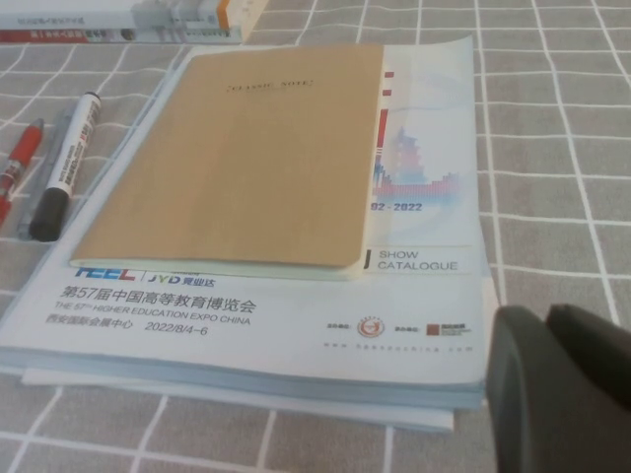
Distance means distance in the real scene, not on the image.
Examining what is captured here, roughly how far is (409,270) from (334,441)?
87mm

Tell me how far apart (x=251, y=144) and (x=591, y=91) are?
0.23 meters

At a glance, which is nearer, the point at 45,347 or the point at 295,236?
the point at 45,347

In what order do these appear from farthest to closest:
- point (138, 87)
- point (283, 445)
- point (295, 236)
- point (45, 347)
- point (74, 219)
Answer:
1. point (138, 87)
2. point (74, 219)
3. point (295, 236)
4. point (45, 347)
5. point (283, 445)

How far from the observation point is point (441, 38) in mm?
467

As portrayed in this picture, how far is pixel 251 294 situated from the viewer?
27.6cm

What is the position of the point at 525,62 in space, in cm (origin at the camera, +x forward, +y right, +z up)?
(42.9, 15.6, 12.9)

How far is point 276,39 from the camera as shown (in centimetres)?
49.1

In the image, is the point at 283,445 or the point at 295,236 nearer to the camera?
the point at 283,445

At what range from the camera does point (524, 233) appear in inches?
12.01

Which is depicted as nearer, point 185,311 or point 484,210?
point 185,311

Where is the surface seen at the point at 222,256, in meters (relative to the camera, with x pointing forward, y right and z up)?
(0.290, -0.041, -0.007)

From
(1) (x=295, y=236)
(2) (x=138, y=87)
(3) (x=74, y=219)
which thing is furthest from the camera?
(2) (x=138, y=87)

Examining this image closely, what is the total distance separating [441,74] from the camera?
0.40 m

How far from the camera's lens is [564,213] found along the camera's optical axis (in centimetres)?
31.3

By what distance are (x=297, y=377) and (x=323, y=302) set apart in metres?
0.04

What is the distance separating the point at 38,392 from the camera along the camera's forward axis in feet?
0.85

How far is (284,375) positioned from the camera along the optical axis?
24.3 centimetres

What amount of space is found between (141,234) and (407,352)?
151 mm

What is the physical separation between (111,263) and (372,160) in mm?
150

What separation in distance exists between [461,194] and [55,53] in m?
0.37

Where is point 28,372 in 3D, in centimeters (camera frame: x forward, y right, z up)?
(26.3, -12.2, -5.7)

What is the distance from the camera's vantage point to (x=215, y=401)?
0.25m
